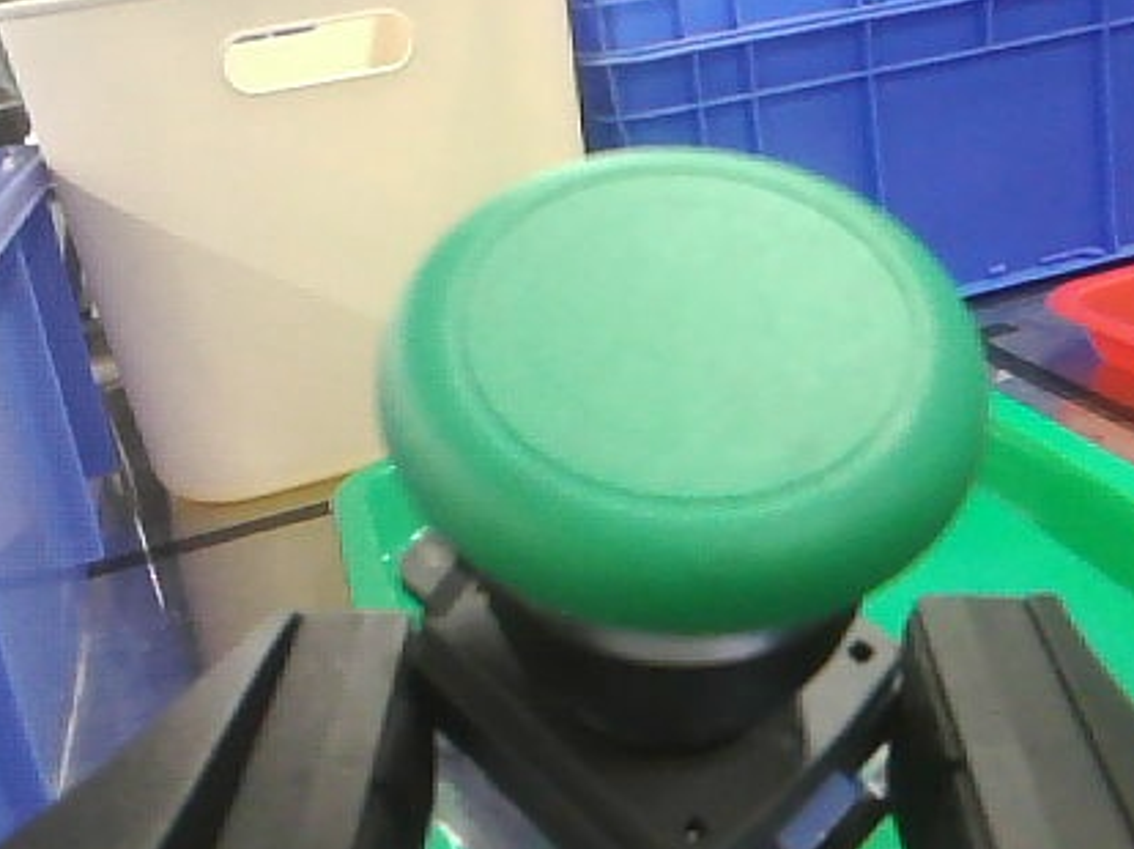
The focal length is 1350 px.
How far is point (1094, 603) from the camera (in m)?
0.432
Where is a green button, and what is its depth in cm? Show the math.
Position in the image: (683, 382)
Opposite edges: (382, 391), (984, 391)
Apparent span = 984 - 382 = 602 px
Actual span ≈ 4.0 cm
Distance from the camera = focal length * actual span / apparent span = 1350 * 4.0 / 602 = 9.0 cm
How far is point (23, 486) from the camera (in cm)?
46.9
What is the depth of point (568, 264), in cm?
9.4
